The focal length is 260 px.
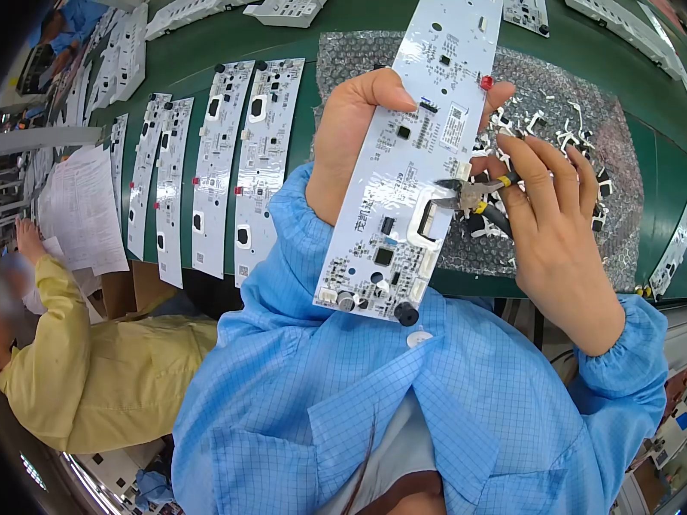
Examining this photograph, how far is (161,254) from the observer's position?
0.414 metres

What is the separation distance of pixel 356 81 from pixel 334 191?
71 mm

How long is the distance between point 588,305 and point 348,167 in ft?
0.646

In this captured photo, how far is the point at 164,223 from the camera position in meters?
0.392

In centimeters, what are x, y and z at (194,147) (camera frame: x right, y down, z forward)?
(-23.8, -17.0, 34.1)

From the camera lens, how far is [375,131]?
0.482 feet

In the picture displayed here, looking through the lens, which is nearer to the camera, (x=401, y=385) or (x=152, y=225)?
(x=401, y=385)

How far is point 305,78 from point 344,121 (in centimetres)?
21.4

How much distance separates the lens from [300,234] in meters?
0.181

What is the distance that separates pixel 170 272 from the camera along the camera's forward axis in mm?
419

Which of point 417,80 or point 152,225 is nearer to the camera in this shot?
point 417,80

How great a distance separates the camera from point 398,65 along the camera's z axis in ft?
0.446

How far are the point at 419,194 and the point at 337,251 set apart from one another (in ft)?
0.209

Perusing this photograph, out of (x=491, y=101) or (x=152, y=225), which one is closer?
(x=491, y=101)

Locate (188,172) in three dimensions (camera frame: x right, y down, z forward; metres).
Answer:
(-0.253, -0.135, 0.356)

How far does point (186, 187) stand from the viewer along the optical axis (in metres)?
0.365

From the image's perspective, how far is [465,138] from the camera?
0.154m

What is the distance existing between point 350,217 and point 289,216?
1.96 inches

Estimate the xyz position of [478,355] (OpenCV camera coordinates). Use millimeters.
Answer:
(103, 77, 176)

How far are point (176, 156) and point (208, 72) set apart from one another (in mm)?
146

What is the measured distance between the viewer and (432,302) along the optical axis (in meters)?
0.213
